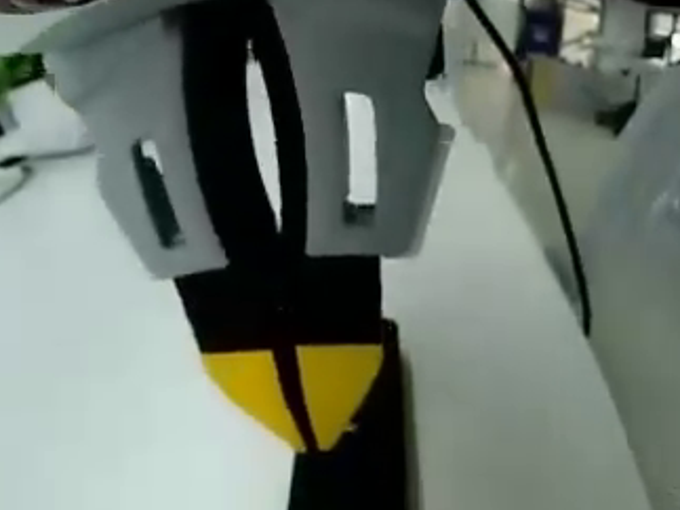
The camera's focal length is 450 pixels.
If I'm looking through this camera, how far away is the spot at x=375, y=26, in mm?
The spot at x=375, y=26 sits about 72 millimetres away.
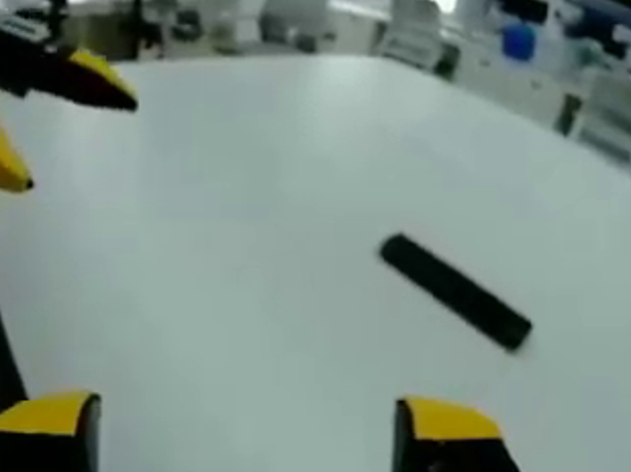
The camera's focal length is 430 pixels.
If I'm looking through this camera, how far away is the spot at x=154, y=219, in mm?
The spot at x=154, y=219 sits about 350 millimetres away.
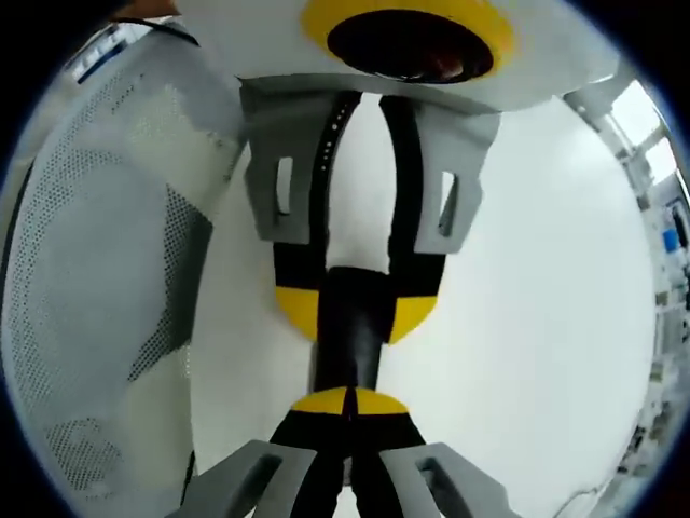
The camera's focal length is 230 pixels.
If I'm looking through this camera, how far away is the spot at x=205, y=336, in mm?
The spot at x=205, y=336 sits about 134 millimetres away.
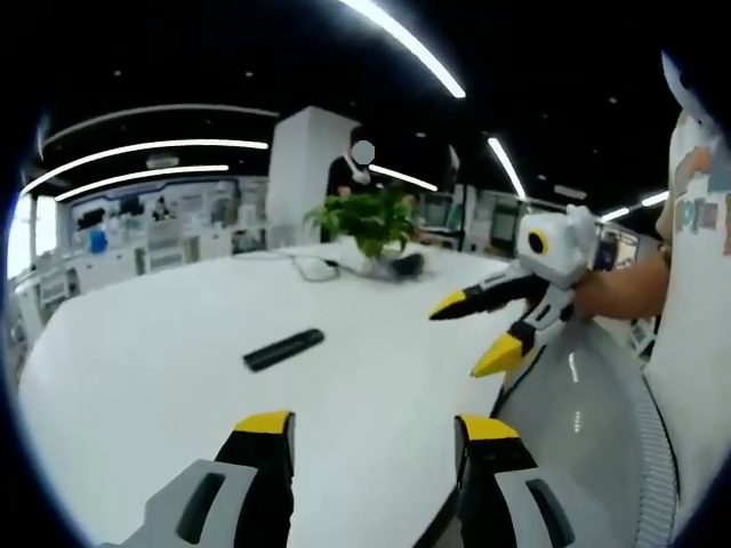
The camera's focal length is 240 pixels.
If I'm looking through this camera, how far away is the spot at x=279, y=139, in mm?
The spot at x=279, y=139 sits about 2921 millimetres away.
